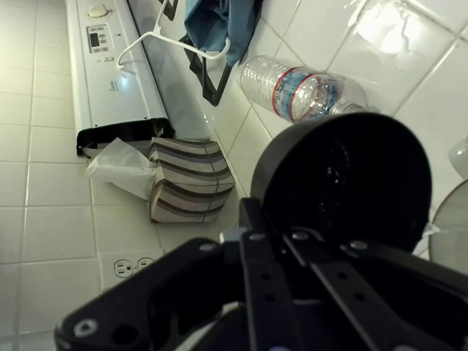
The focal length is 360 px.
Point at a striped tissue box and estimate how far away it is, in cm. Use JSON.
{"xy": [194, 182], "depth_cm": 59.3}
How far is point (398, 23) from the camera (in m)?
0.347
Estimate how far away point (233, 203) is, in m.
0.630
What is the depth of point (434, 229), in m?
0.208
